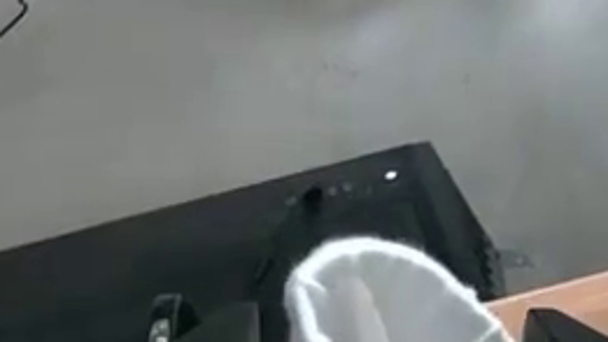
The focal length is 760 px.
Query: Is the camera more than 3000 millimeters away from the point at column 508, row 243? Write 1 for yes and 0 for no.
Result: 0
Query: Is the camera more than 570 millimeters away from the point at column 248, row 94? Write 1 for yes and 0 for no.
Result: 1
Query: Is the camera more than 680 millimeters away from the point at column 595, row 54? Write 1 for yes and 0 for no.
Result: 1
